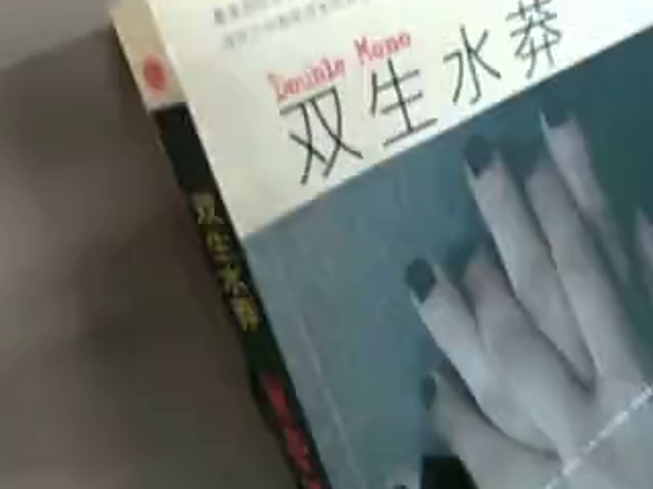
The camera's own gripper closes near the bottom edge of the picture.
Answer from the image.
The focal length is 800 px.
<question>I want to know how far the book at (x=437, y=106) is from the camera.
(a) 17.6cm (b) 27.7cm</question>
<answer>a</answer>
<question>What left/right and up/down correction puts the book at (x=437, y=106) dead ahead of the jaws?
(a) 5.3cm left and 7.1cm up (b) 5.3cm right and 7.1cm down (c) 5.3cm left and 7.1cm down (d) 5.3cm right and 7.1cm up</question>
<answer>d</answer>
